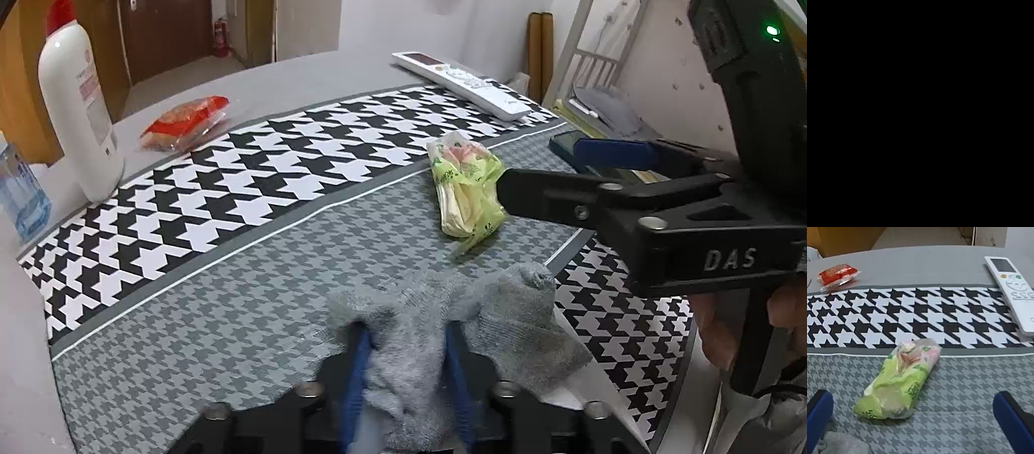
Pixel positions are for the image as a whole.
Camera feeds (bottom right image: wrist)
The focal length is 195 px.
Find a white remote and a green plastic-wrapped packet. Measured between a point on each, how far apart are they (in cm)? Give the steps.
White remote: at (1018, 295), depth ≈ 22.7 cm
Green plastic-wrapped packet: at (899, 386), depth ≈ 13.9 cm
Offset in the image plane ≈ 17.6 cm
Depth offset = 22.7 − 13.9 = 8.8 cm
Straight-line distance = √(offset in the image plane² + depth offset²) = √(17.6² + 8.8²) = 19.7 cm
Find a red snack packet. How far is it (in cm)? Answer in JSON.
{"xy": [837, 276], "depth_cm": 29.1}
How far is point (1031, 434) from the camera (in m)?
0.065
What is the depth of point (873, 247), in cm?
237.3
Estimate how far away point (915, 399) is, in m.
0.153
